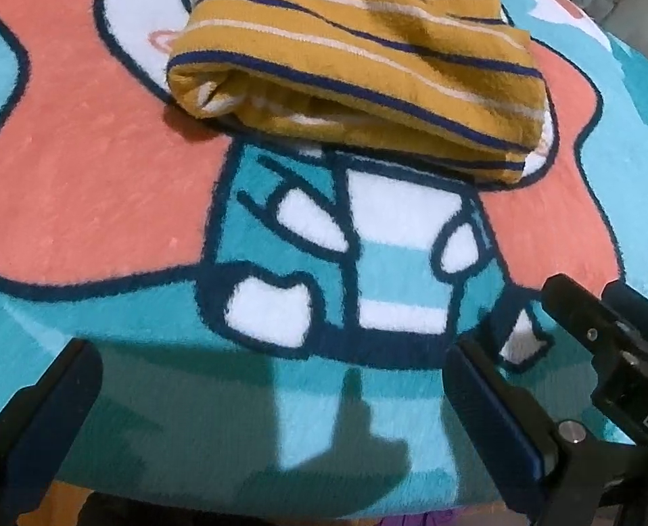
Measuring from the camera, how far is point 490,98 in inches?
7.55

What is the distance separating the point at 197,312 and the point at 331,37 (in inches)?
5.41

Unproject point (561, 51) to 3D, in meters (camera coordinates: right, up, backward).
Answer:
(0.245, 0.200, -0.328)

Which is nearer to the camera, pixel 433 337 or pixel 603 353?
pixel 603 353

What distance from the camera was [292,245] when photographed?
19.7 cm

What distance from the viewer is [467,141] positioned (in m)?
0.200

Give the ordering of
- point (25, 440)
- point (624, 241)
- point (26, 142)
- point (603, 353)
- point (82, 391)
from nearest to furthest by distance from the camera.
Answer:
1. point (25, 440)
2. point (82, 391)
3. point (603, 353)
4. point (26, 142)
5. point (624, 241)

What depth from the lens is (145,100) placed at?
0.625ft

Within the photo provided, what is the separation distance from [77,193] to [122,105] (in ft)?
0.175

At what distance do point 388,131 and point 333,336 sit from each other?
104 millimetres

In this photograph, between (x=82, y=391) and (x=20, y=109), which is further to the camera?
(x=20, y=109)

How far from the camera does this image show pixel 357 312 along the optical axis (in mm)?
199

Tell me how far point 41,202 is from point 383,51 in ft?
0.591

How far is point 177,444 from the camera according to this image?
0.160m

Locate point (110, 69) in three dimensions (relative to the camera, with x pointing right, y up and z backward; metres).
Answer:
(-0.114, 0.104, -0.188)

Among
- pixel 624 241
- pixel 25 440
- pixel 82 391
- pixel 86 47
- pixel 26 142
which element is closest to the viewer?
pixel 25 440

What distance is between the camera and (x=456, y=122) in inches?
7.58

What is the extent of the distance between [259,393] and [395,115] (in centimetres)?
14.1

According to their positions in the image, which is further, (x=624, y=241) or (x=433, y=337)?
(x=624, y=241)

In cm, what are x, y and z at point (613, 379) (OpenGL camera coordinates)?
(9.6, -4.0, -11.0)

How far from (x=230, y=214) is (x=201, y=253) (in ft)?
0.076

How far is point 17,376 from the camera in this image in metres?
0.142

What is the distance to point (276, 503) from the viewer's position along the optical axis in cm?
16.8
